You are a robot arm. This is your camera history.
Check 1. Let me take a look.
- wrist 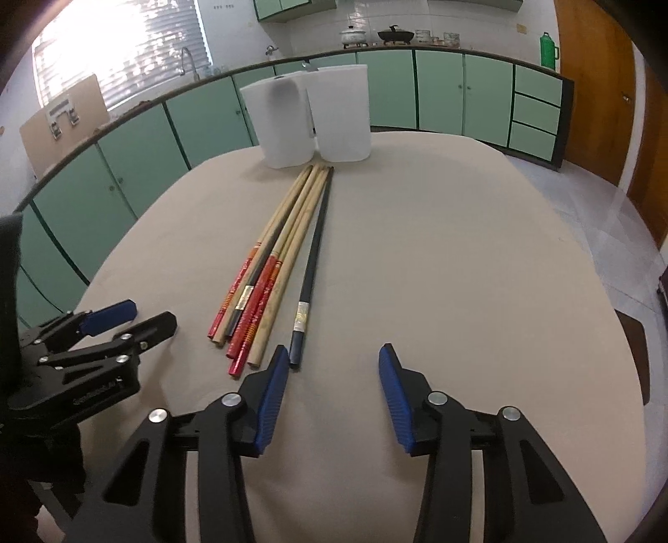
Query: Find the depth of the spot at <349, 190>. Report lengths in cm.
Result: 24.0 centimeters
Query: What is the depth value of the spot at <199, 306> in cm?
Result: 16.9 centimeters
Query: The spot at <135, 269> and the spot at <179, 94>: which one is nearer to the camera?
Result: The spot at <135, 269>
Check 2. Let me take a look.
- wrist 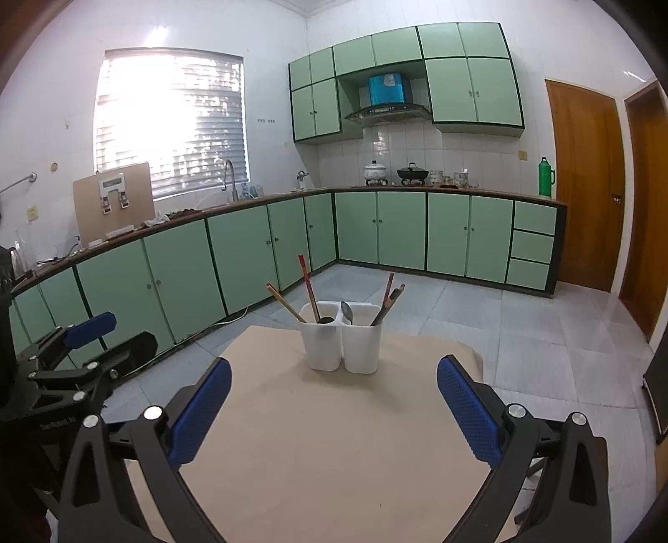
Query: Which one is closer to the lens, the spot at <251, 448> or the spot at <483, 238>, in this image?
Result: The spot at <251, 448>
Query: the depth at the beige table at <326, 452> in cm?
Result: 32.1 centimeters
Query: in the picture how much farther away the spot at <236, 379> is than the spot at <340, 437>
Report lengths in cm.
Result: 13.5 centimeters
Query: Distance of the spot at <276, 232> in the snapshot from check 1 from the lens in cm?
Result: 20.9 centimeters
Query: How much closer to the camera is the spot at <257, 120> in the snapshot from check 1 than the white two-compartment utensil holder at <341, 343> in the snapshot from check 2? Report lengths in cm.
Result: 21.6 centimeters
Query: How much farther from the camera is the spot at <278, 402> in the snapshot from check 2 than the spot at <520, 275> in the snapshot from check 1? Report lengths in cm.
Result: 27.8 centimeters
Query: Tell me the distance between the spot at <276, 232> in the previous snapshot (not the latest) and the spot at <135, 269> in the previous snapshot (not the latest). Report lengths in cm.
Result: 17.7 centimeters
